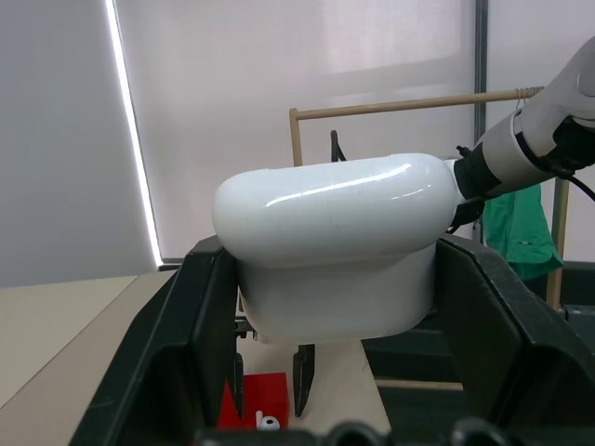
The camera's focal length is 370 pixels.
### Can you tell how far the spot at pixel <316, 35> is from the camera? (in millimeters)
1005

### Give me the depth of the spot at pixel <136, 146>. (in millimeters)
1194

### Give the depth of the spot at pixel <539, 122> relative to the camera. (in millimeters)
283

